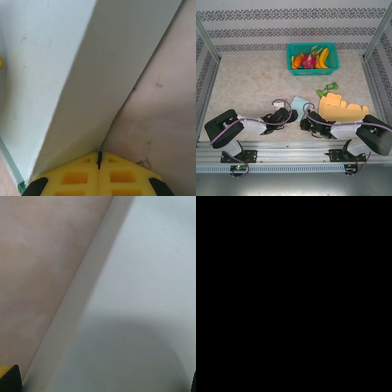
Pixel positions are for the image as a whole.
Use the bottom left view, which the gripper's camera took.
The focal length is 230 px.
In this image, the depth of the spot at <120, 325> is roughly 0.09m.
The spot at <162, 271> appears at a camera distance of 0.10m.
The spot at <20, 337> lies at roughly 0.11m from the camera.
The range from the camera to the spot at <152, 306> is 0.10m.
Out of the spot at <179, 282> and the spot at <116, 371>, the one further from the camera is the spot at <179, 282>.
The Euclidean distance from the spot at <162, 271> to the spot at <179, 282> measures 0.01m.
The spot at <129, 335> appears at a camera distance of 0.09m.
